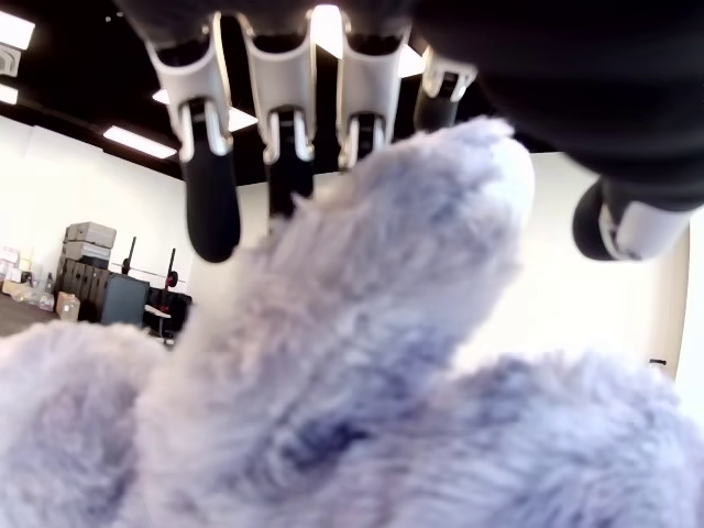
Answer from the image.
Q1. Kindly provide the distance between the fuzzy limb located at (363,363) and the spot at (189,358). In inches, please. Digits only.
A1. 1.1

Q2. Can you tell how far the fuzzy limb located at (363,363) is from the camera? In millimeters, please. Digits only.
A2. 62

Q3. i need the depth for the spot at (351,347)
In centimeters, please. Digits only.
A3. 6.2

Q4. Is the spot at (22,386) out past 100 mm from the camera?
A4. No.

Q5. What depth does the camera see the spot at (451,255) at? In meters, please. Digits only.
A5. 0.067

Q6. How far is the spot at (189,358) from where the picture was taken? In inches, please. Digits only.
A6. 2.7

